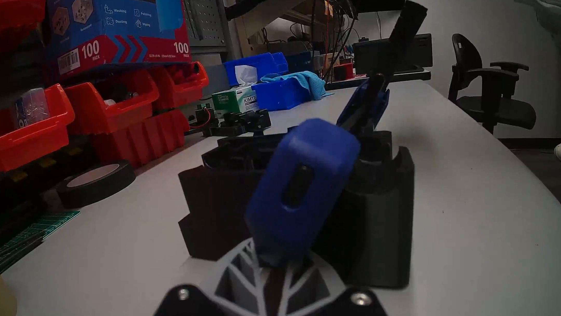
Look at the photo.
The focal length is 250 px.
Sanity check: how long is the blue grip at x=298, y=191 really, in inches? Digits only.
2.2
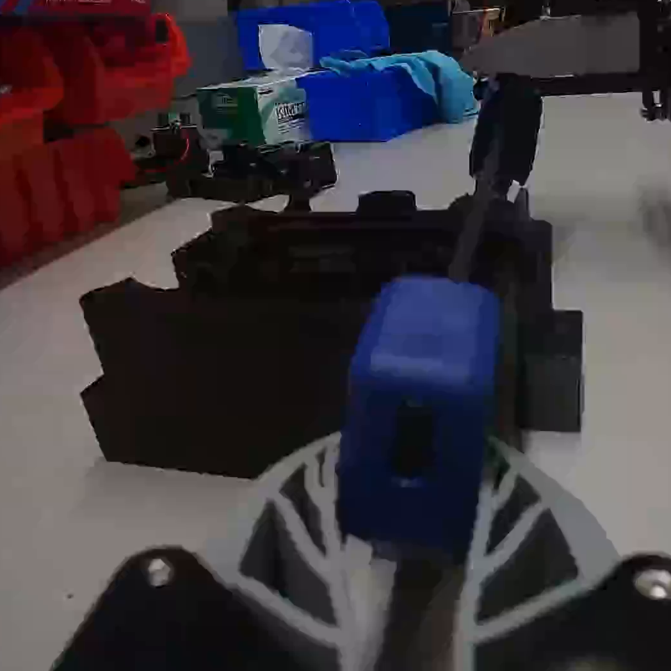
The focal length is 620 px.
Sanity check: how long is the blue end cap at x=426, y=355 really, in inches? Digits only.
2.0
